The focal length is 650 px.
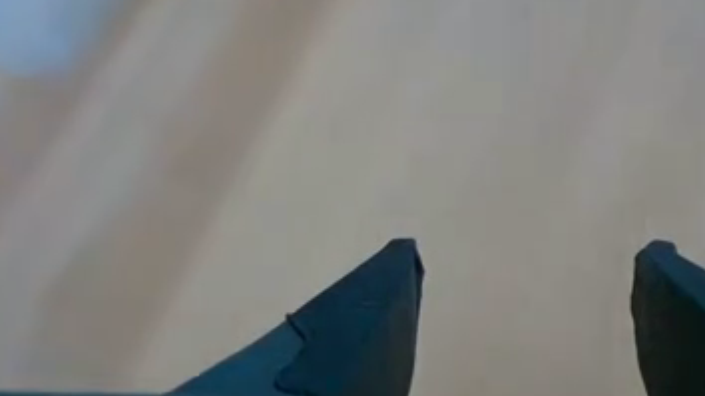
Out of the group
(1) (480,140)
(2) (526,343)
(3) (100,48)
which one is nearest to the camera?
(2) (526,343)

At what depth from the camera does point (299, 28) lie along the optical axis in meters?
0.329

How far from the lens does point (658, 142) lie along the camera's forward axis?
0.888 ft

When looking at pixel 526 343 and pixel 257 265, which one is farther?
pixel 257 265

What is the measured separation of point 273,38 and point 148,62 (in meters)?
0.064

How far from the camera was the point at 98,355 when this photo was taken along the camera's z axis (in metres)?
0.297

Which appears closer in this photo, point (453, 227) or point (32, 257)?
point (453, 227)

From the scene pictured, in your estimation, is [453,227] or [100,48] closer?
[453,227]

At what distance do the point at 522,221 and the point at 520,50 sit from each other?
8.6 centimetres

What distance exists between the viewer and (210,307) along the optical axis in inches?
11.51

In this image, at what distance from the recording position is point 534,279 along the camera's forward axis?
265 mm

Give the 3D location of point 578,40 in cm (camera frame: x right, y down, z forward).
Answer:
(10.8, -7.6, 29.4)

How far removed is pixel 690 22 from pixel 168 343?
0.914 ft

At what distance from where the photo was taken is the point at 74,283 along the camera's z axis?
1.016ft

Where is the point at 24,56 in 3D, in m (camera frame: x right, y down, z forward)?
(-0.155, -0.069, 0.336)

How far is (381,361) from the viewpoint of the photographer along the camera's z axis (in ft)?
0.281

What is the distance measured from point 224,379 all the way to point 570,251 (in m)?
0.223

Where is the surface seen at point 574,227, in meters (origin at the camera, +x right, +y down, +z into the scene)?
(0.096, 0.013, 0.268)

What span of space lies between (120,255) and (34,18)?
12.0 centimetres

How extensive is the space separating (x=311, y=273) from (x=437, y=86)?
104 mm

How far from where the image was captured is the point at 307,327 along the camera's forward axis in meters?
0.077

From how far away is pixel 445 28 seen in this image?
1.023ft

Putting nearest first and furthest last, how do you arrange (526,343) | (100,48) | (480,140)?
1. (526,343)
2. (480,140)
3. (100,48)
